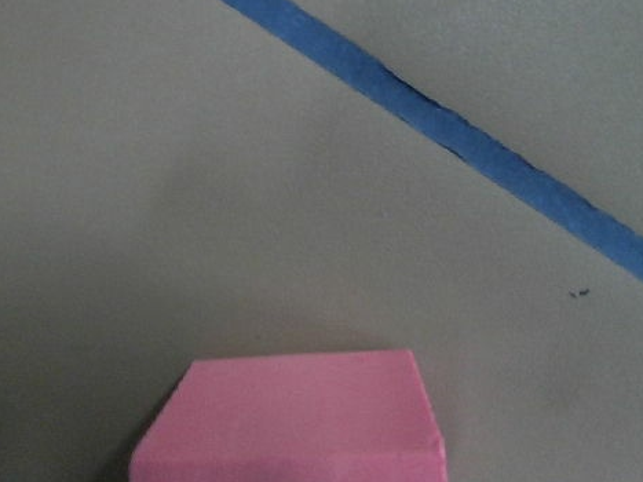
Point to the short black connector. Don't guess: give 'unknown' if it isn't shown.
unknown

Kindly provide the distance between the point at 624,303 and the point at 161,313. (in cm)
13.1

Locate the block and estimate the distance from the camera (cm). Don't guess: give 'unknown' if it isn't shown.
298,442, 13.3 cm

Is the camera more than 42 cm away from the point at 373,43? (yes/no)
No

